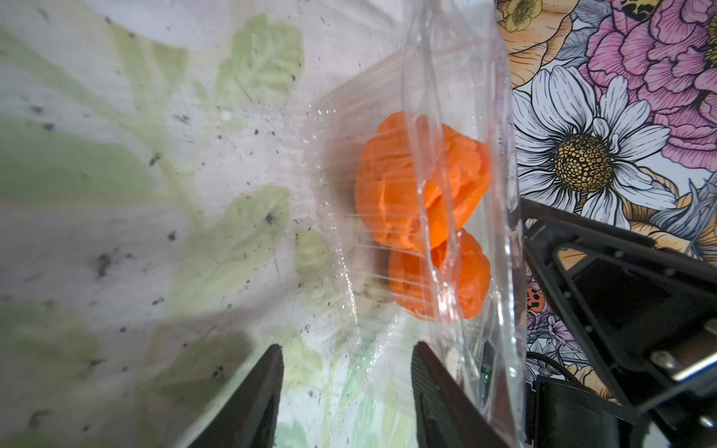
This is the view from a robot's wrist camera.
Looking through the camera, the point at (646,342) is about 11.4 centimeters away.
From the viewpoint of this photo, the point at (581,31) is 42.8 centimeters away.
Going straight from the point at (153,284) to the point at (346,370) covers 10.6 centimeters.
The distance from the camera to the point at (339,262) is 13.2 centimeters.
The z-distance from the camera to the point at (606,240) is 11.5 centimeters.
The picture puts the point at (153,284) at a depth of 7.4 centimeters.
